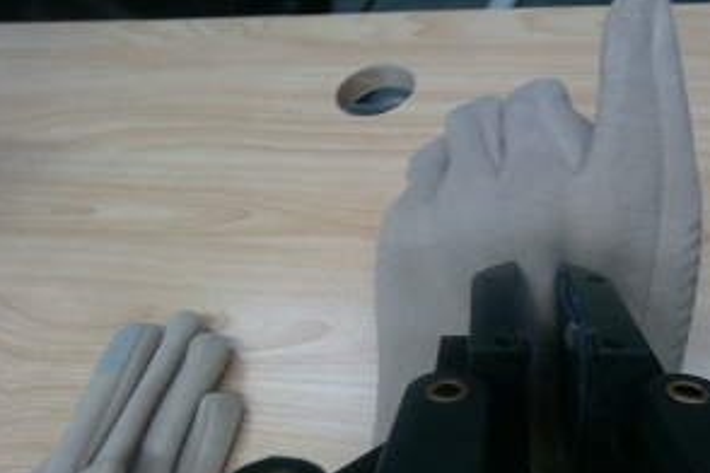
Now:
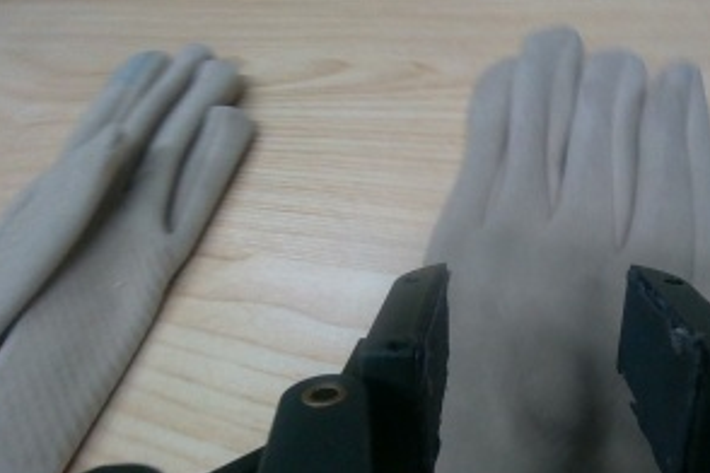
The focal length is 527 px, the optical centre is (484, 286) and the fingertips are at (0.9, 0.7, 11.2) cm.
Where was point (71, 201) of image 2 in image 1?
out of view
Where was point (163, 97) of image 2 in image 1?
[154, 390]
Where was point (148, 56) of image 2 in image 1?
[139, 331]
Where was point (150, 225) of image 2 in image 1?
out of view
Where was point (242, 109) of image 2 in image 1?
[231, 386]
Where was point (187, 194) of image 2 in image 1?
out of view
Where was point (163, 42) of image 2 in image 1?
[152, 290]
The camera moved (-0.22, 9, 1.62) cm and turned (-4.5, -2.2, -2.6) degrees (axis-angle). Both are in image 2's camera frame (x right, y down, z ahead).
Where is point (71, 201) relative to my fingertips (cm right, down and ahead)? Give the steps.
Same point in image 1: out of view, so can't triangulate
Estimated depth ≈ 15.8 cm
Right of the camera = (x − centre x) × depth ÷ focal length = (71 − 484) × 15.8 ÷ 527 = -12.4 cm
Down from the camera = (y − centre y) × depth ÷ focal length = (201 − 286) × 15.8 ÷ 527 = -2.5 cm
Offset = (right, down, depth) − fingertips = (-12.4, -2.5, 15.8) − (0.9, 0.7, 11.2) = (-13.3, -3.2, 4.6) cm
Between the fingers? no
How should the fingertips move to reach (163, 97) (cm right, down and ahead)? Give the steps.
Same point in image 1: (154, 390)
Lens distortion: small
With the camera's turn undone = (154, 390) rotated by (4.5, 2.2, 2.6) degrees = (182, 332)
Parallax in y = 332 − 97 = 235 px
Pixels from centre = 332 − 286 = 46 px
Depth = (focal length × move down − pixels from centre × move ahead) ÷ parallax = (527 × 9 − 46 × 1.62) ÷ 235 = (4743 − 74.52) ÷ 235 = 4668.48 ÷ 235 = 19.9 cm
Right of the camera ≈ -12.3 cm
Down from the camera ≈ -7.2 cm
Offset = (right, down, depth) − fingertips = (-12.3, -7.2, 19.9) − (0.9, 0.7, 11.2) = (-13.2, -7.9, 8.7) cm
Between the fingers? no
